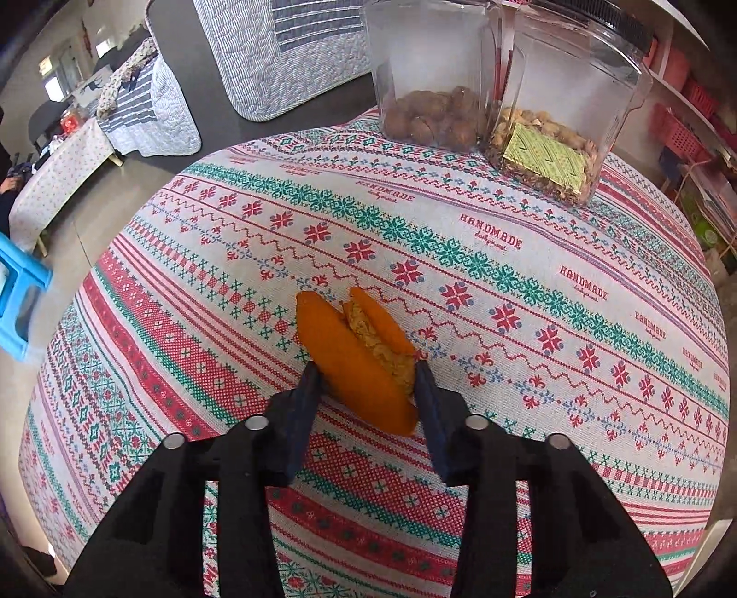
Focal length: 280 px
d(the curled orange peel located at 357,364, the spot at 461,481): 5.9 centimetres
d(the spot at 551,493, the patterned tablecloth located at 507,276): 11.7 centimetres
d(the spot at 256,239, the spot at 542,445): 17.3 centimetres
